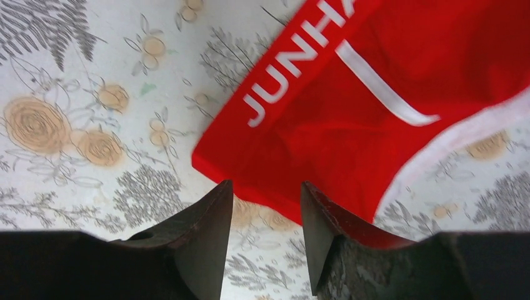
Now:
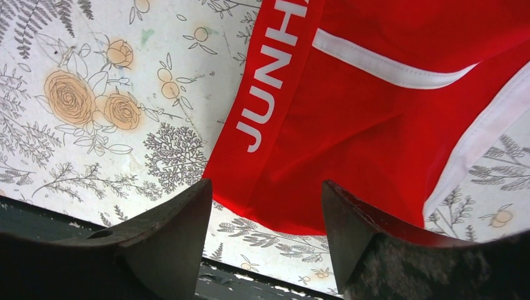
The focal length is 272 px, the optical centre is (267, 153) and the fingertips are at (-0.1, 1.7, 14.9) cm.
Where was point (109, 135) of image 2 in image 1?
[77, 168]
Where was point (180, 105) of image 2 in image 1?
[166, 153]
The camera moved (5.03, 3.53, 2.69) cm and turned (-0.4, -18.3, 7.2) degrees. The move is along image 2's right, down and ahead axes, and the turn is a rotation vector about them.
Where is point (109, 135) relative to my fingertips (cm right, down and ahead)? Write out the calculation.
Match in image 1: (77, 168)
Lens distortion: small
With the camera's turn undone = (77, 168) rotated by (0.4, 18.3, -7.2) degrees = (188, 179)
Parallax in x = 188 - 109 = 79 px
Pixels from centre = 188 - 267 = -79 px
Depth = (focal length * move right - pixels from centre * move ahead) / parallax = (272 * 5.03 - (-79) * 2.69) / 79 = (1368.16 - (-212.51)) / 79 = 1580.67 / 79 = 20.0 cm
Right of the camera = (x - centre x) * depth / focal length = (109 - 267) * 20.0 / 272 = -11.6 cm
Down from the camera = (y - centre y) * depth / focal length = (135 - 153) * 20.0 / 272 = -1.3 cm
Offset = (right, down, depth) - fingertips = (-11.6, -1.3, 20.0) - (-0.1, 1.7, 14.9) = (-11.5, -3.0, 5.1) cm
Is that point where the fingertips would close? no
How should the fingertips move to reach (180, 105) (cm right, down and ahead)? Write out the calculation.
Match in image 1: (166, 153)
Lens distortion: small
With the camera's turn undone = (166, 153) rotated by (0.4, 18.3, -7.2) degrees = (258, 158)
Parallax in x = 258 - 180 = 78 px
Pixels from centre = 258 - 267 = -9 px
Depth = (focal length * move right - pixels from centre * move ahead) / parallax = (272 * 5.03 - (-9) * 2.69) / 78 = (1368.16 - (-24.21)) / 78 = 1392.37 / 78 = 17.9 cm
Right of the camera = (x - centre x) * depth / focal length = (180 - 267) * 17.9 / 272 = -5.7 cm
Down from the camera = (y - centre y) * depth / focal length = (105 - 153) * 17.9 / 272 = -3.2 cm
Offset = (right, down, depth) - fingertips = (-5.7, -3.2, 17.9) - (-0.1, 1.7, 14.9) = (-5.6, -4.9, 3.0) cm
Is that point where the fingertips would close? no
